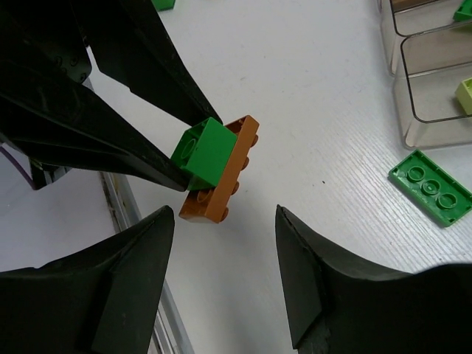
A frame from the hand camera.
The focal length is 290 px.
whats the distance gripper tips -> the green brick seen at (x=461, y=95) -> 24.3 cm
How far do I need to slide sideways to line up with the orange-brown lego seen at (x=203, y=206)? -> 1.0 cm left
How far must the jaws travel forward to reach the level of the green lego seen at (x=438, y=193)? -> 6.6 cm
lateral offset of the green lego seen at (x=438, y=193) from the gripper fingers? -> 17.9 cm right
